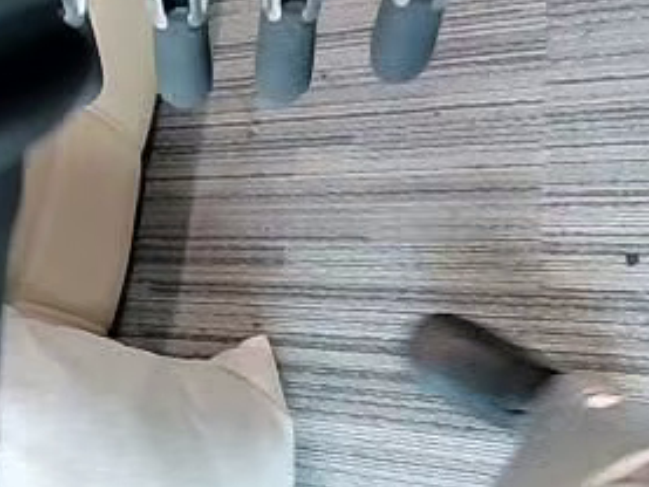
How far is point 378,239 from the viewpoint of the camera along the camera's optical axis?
69.7cm

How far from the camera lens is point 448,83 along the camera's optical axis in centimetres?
72.2

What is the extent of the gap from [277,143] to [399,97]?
0.120 metres

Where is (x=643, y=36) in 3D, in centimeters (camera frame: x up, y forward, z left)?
(17.2, 69.6, -25.5)

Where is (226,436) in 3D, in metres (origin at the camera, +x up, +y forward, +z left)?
(-0.150, 0.570, 0.075)

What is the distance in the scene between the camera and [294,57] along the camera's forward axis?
0.181 meters

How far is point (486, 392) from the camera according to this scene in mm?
635

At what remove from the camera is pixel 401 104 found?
2.380 ft

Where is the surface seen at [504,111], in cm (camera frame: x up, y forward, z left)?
(11.6, 70.3, -15.1)

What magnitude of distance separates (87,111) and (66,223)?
0.113 metres

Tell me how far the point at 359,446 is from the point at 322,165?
260 millimetres

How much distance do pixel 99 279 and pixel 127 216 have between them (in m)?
0.079

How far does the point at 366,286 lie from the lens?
689 millimetres

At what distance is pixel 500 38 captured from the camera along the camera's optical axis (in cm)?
72.1

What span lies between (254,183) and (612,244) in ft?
0.998

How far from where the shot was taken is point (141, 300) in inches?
28.65

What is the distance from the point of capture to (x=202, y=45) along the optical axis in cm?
16.1

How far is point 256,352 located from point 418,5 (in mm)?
543
